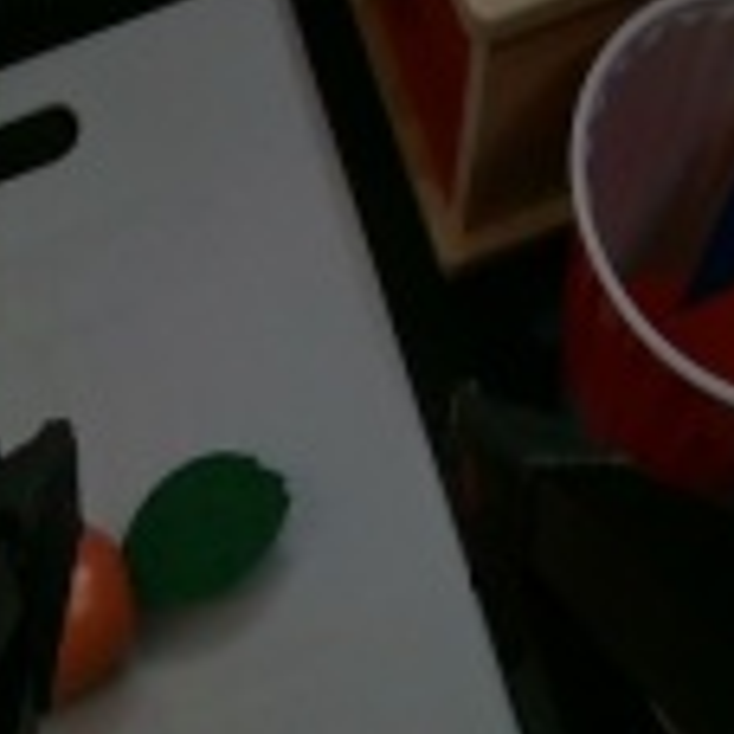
Q: I want to know how far the spot at pixel (627, 544) is from the camera. Tell me briefly.
A: The depth of the spot at pixel (627, 544) is 10.2 centimetres.
Q: Please tell me the depth of the spot at pixel (254, 434) as seen from the camera. Tell me briefly.
A: The depth of the spot at pixel (254, 434) is 35.5 centimetres.
Q: depth from camera for the spot at pixel (524, 647)
Use a full sentence.
A: Seen from the camera, the spot at pixel (524, 647) lies at a depth of 12.8 centimetres.
Q: Give the depth of the spot at pixel (421, 54) relative to the camera. Use a full sentence.
A: Along the camera's viewing axis, the spot at pixel (421, 54) is 35.9 centimetres out.
Q: Which is nearer in depth, the spot at pixel (576, 80) or the spot at pixel (86, 86)? Use a full sentence.
A: Comparing how far the spot at pixel (576, 80) and the spot at pixel (86, 86) are from the camera, the nearer is the spot at pixel (576, 80).
Q: The spot at pixel (215, 705) is how far from the camera? Use a full sentence.
A: The image puts the spot at pixel (215, 705) at a depth of 32.0 centimetres.
Q: need distance the spot at pixel (627, 544) to the spot at pixel (524, 647)
Use a full sentence.
A: As the crow flies, the spot at pixel (627, 544) to the spot at pixel (524, 647) is 2.9 centimetres.
